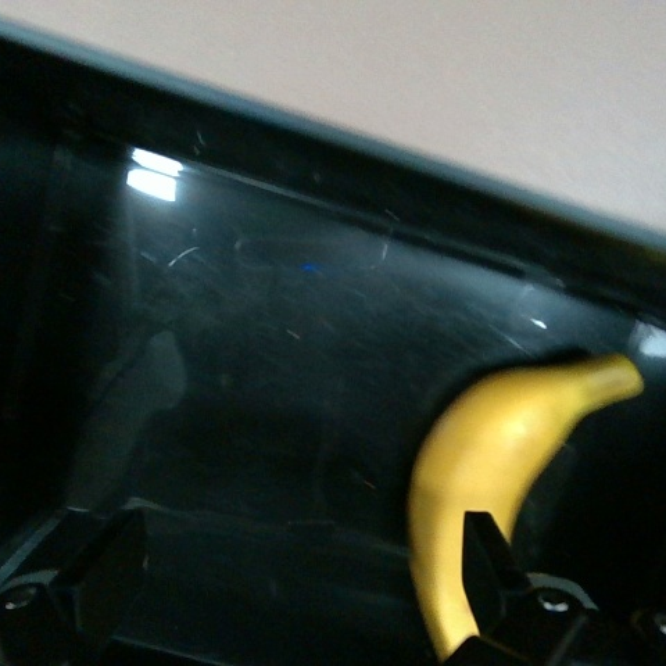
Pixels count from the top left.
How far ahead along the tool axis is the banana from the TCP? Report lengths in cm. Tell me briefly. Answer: Something like 3.9 centimetres.
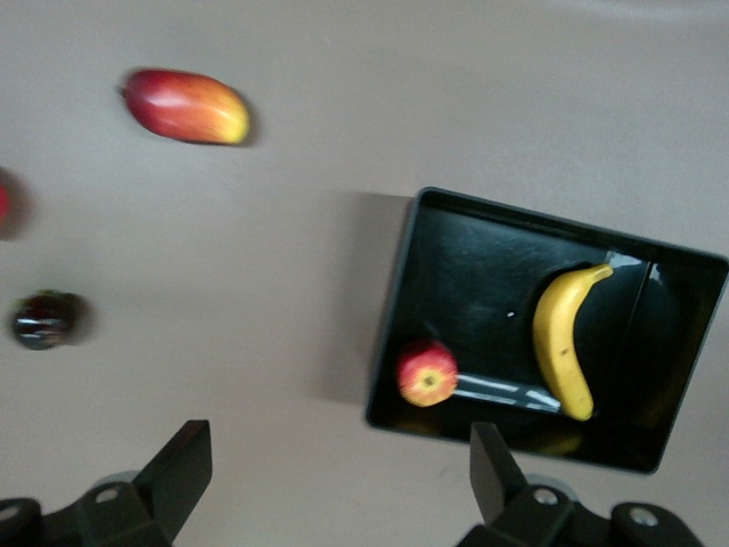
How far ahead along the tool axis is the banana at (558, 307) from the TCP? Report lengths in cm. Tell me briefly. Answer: Something like 32.7 centimetres.
